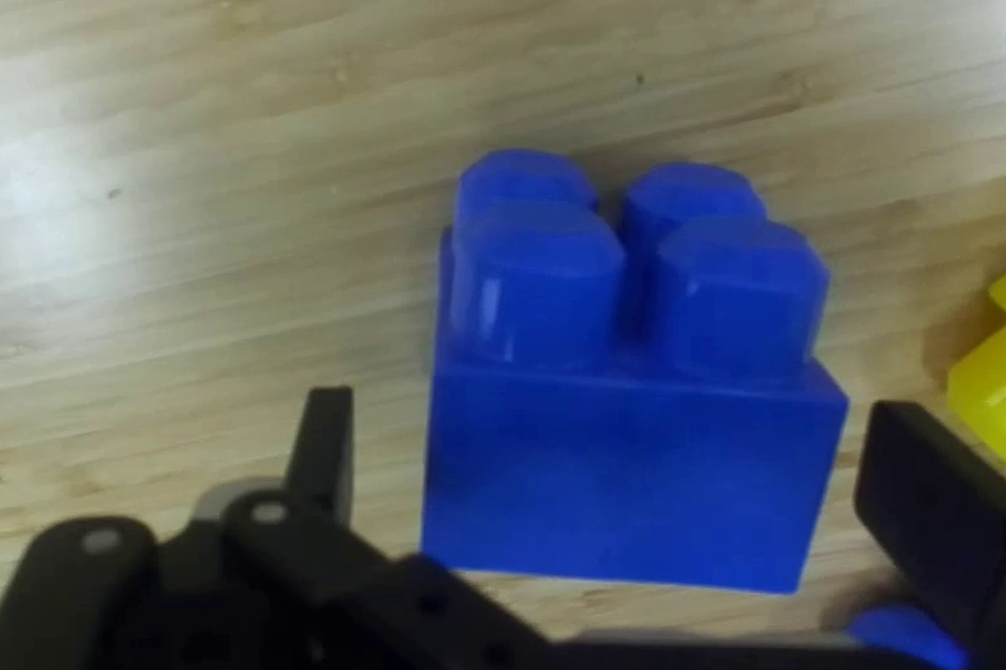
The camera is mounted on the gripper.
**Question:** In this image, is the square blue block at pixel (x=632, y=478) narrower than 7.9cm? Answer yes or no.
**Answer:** yes

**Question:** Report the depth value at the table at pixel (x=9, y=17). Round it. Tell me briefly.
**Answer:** Estimated at 18cm.

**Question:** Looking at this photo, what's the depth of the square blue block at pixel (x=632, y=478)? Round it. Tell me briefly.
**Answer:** 15cm, roughly.

